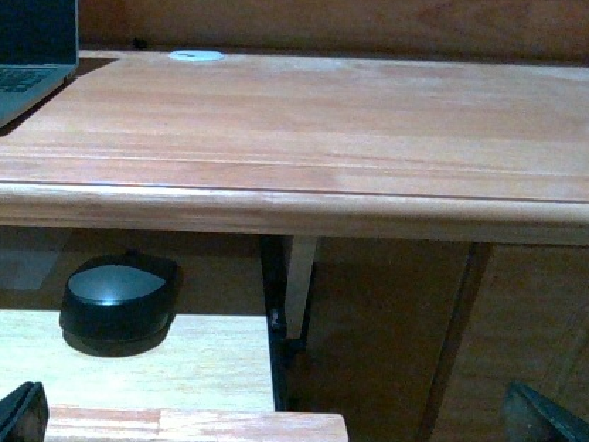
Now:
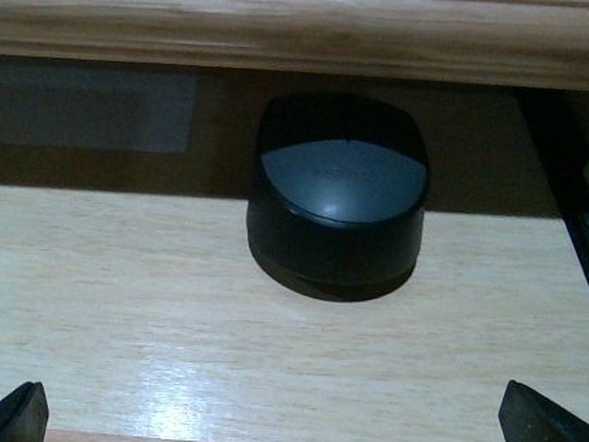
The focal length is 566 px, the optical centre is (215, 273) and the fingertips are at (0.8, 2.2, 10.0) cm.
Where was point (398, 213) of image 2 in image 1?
[137, 299]
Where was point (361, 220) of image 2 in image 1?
[114, 302]
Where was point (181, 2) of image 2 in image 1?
[13, 191]
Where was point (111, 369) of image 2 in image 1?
out of view
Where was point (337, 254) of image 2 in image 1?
[103, 324]
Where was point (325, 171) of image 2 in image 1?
[99, 280]
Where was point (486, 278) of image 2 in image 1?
[205, 344]
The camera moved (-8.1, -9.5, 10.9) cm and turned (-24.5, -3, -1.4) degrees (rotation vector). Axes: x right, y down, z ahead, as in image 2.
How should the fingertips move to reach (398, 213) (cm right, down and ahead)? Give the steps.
Same point in image 1: (137, 299)
Lens distortion: small
With the camera's turn undone = (137, 299) rotated by (24.5, 3, 1.4) degrees = (165, 45)
Parallax in x = 165 − 398 = -233 px
Pixels from centre = 165 − 215 = -50 px
Depth = (focal length × move right − pixels from centre × move ahead) ÷ parallax = (566 × (-8.1) − (-50) × 10.9) ÷ (-233) = (-4584.6 − (-545)) ÷ (-233) = -4039.6 ÷ (-233) = 17.3 cm
Right of the camera = (x − centre x) × depth ÷ focal length = (398 − 215) × 17.3 ÷ 566 = 5.6 cm
Down from the camera = (y − centre y) × depth ÷ focal length = (213 − 273) × 17.3 ÷ 566 = -1.8 cm
From the fingertips = (right, down, depth) − fingertips = (5.6, -1.8, 17.3) − (0.8, 2.2, 10.0) = (4.8, -4.0, 7.3) cm
Between the fingers? no
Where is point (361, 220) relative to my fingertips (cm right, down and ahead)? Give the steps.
Same point in image 1: (114, 302)
Lens distortion: small
With the camera's turn undone = (114, 302) rotated by (24.5, 3, 1.4) degrees = (141, 48)
Parallax in x = 141 − 361 = -220 px
Pixels from centre = 141 − 215 = -74 px
Depth = (focal length × move right − pixels from centre × move ahead) ÷ parallax = (566 × (-8.1) − (-74) × 10.9) ÷ (-220) = (-4584.6 − (-806.6)) ÷ (-220) = -3778 ÷ (-220) = 17.2 cm
Right of the camera = (x − centre x) × depth ÷ focal length = (361 − 215) × 17.2 ÷ 566 = 4.4 cm
Down from the camera = (y − centre y) × depth ÷ focal length = (220 − 273) × 17.2 ÷ 566 = -1.6 cm
From the fingertips = (right, down, depth) − fingertips = (4.4, -1.6, 17.2) − (0.8, 2.2, 10.0) = (3.6, -3.8, 7.2) cm
Between the fingers? no
